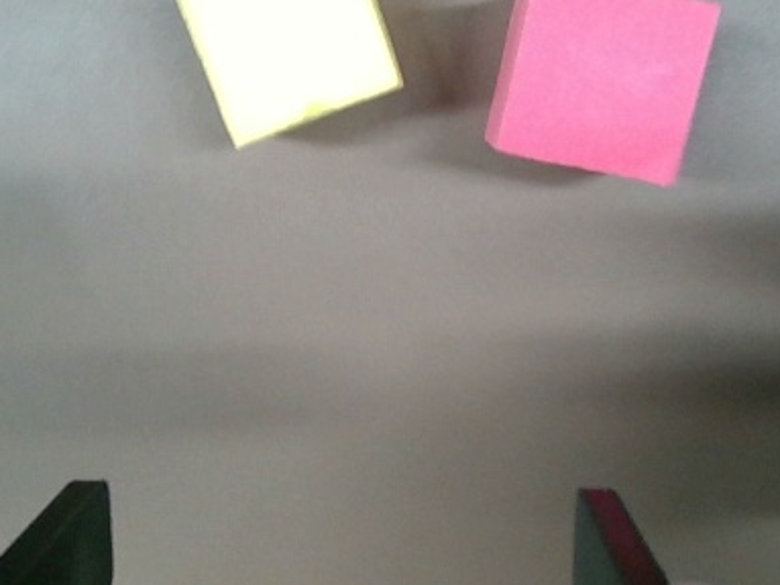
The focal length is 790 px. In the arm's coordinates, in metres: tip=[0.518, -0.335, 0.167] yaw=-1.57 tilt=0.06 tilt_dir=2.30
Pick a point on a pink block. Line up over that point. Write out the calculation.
Pink block: at (601, 70)
Spot straight below the gripper: (389, 324)
Offset right in the image: about 0.074 m
Offset up in the image: about 0.100 m
Image right, in the arm's axes = (cos(yaw), sin(yaw)) = (cos(-1.57), sin(-1.57)) = (0.001, -1.000)
Image up, in the arm's axes = (-sin(yaw), cos(yaw)) = (1.000, 0.001)
Move = offset right * image right + offset up * image up = 0.074 * (0.001, -1.000) + 0.100 * (1.000, 0.001) = (0.100, -0.074) m
New position = tip + move = (0.518, -0.335) + (0.100, -0.074) = (0.618, -0.409) m
Distance to move = sqrt(0.100^2 + (-0.074)^2) = 0.124 m
Lined up already (within 0.02 m)? 0.124 >= 0.02, so no
